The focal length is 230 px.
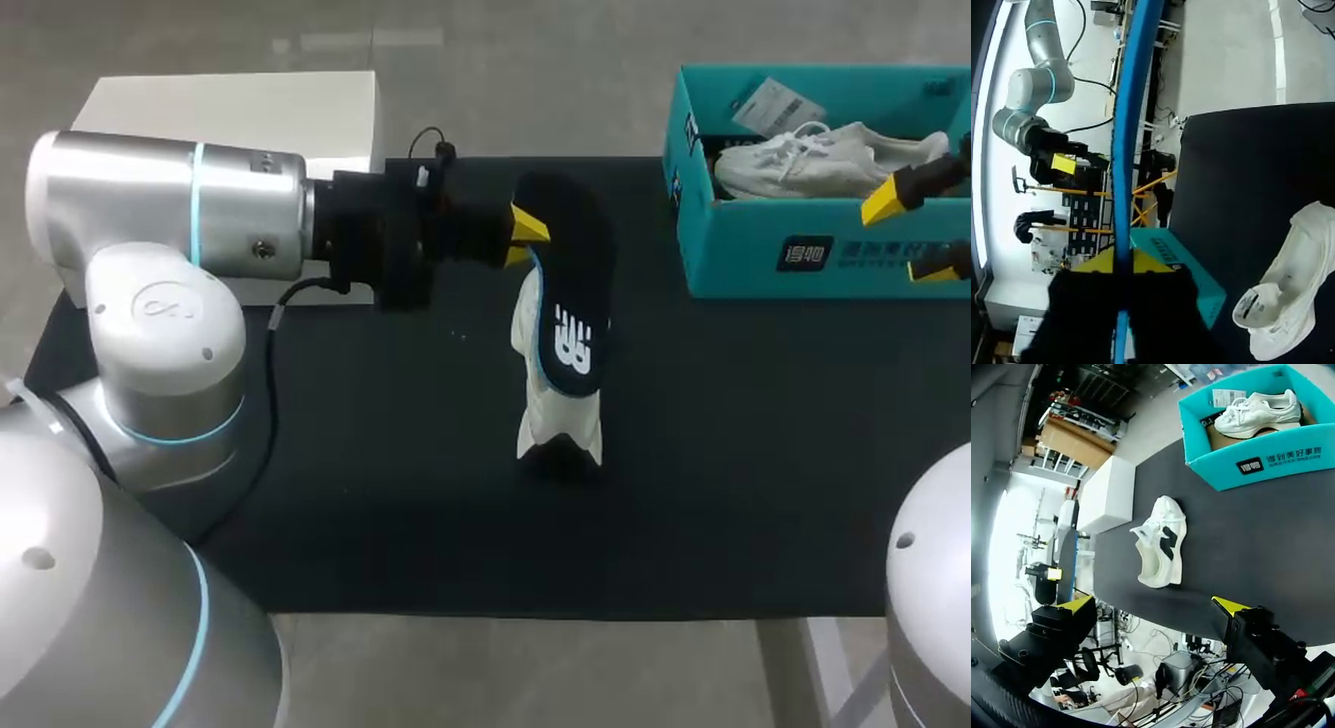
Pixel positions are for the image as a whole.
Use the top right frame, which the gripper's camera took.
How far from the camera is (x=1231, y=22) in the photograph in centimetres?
153.0

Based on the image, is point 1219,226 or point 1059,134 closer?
point 1059,134

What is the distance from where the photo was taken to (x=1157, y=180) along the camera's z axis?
254.2 centimetres

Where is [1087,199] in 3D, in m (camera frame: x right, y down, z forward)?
(-0.838, 0.223, 2.782)

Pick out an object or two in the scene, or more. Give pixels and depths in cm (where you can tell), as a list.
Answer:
- insole (1131,133): 8.2 cm
- shoe (1296,287)

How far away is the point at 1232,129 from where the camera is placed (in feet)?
1.674

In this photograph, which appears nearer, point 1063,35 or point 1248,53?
point 1248,53

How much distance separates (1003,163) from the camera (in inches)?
104.99

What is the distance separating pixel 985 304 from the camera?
2.251 m

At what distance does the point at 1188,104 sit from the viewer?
2.342 metres

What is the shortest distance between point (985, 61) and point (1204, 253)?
3266 mm

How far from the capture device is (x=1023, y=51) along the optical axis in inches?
94.75

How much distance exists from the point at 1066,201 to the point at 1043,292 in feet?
5.451

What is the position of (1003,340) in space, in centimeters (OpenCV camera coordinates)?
(-235.1, 275.7, 241.2)

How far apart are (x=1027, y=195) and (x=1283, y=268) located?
326.0 centimetres

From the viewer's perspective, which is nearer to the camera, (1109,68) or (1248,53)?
(1248,53)

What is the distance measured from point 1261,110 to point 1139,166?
2.823 m

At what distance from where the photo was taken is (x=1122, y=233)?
9.4 centimetres
